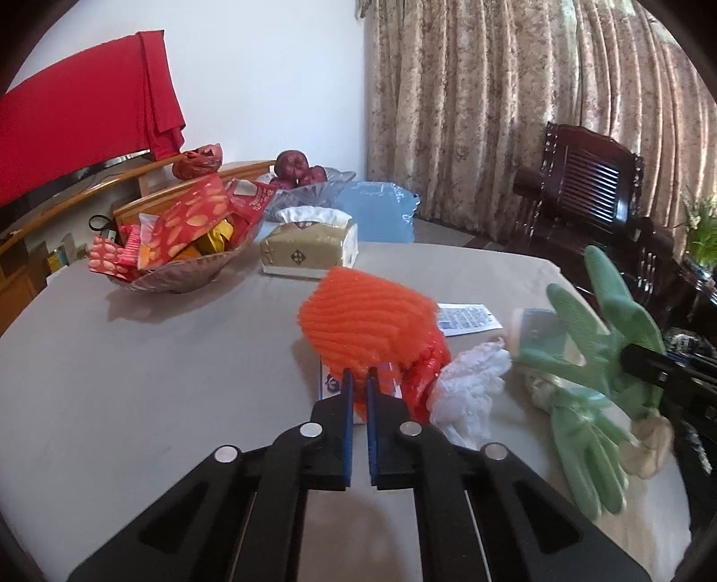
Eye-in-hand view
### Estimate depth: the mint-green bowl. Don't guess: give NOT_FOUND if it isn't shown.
NOT_FOUND

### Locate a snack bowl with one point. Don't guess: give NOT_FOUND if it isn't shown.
(x=179, y=264)

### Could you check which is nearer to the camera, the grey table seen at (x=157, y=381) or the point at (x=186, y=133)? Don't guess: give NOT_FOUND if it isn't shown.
the grey table seen at (x=157, y=381)

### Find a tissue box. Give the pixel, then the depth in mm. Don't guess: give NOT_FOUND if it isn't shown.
(x=309, y=249), 329 mm

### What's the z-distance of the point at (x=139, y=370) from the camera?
213 mm

